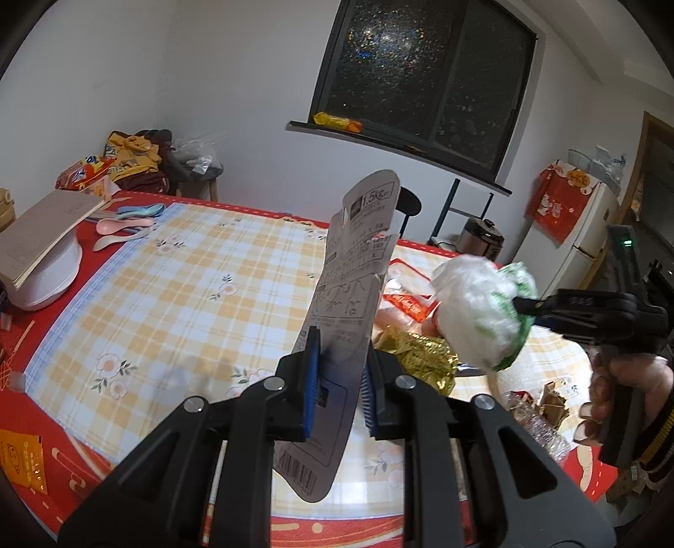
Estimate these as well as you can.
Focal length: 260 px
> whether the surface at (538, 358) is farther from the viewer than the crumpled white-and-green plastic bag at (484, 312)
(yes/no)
Yes
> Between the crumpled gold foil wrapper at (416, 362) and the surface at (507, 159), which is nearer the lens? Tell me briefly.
The crumpled gold foil wrapper at (416, 362), I think.
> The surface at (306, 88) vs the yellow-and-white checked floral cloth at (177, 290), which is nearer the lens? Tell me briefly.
The yellow-and-white checked floral cloth at (177, 290) is the nearer one.
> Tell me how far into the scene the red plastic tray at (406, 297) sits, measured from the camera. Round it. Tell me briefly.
It's about 42 centimetres away.
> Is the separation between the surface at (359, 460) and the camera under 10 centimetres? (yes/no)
No
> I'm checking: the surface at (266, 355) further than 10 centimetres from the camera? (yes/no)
Yes
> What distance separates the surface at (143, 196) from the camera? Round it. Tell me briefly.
58 centimetres.
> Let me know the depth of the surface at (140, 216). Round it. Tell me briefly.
It's about 47 centimetres away.
